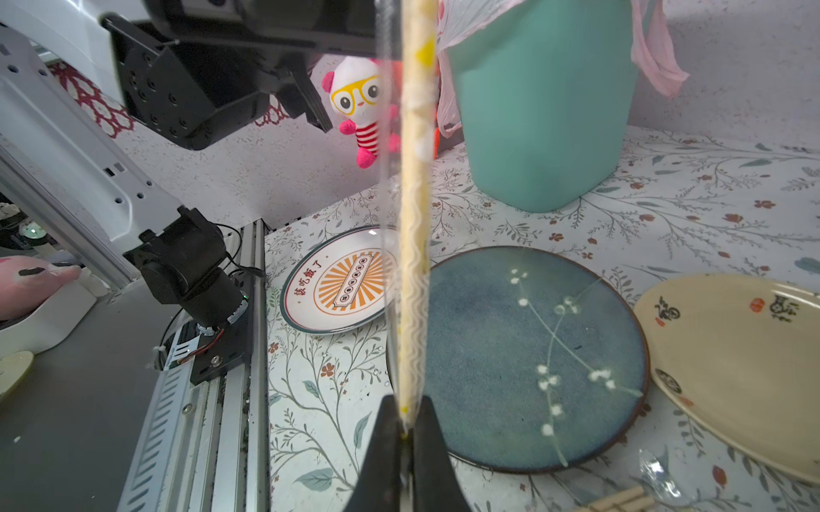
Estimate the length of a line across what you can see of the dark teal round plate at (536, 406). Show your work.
True size: about 20.0 cm
Edge pixels: (532, 471), (543, 251)
Size in pixels = sqrt((543 - 532)^2 + (471 - 251)^2) = 220 px
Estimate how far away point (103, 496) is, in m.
0.270
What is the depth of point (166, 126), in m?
0.201
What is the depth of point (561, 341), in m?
0.253
